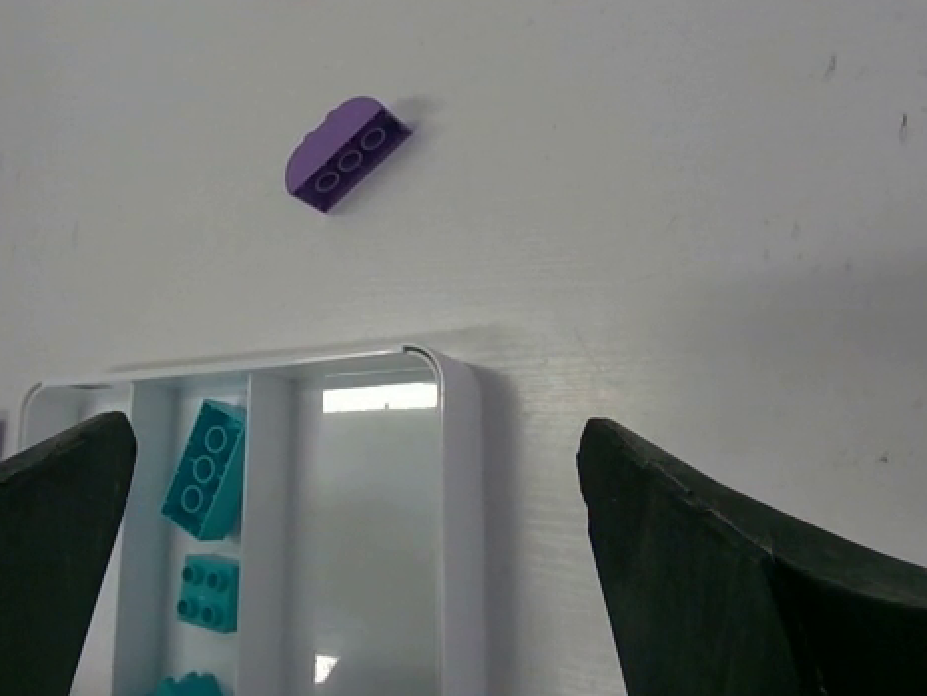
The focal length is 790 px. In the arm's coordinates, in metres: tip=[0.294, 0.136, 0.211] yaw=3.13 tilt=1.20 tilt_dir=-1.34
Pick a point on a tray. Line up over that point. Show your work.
Tray: at (465, 523)
Going straight down, the gripper lands at: (632, 489)
Error right in the picture ≈ -0.063 m
Error up in the picture ≈ -0.013 m
Picture right, in the arm's axes = (cos(yaw), sin(yaw)) = (cos(3.13), sin(3.13)) = (-1.000, 0.012)
Picture up, in the arm's axes = (-sin(yaw), cos(yaw)) = (-0.012, -1.000)
Move = error right · picture right + error up · picture up = -0.063 · (-1.000, 0.012) + (-0.013) · (-0.012, -1.000) = (0.063, 0.012) m
New position = tip + move = (0.294, 0.136) + (0.063, 0.012) = (0.357, 0.148) m
Length of the move = √(0.063² + 0.012²) = 0.064 m
Lined up to begin with (within 0.02 m)? 0.064 ≥ 0.02, so no
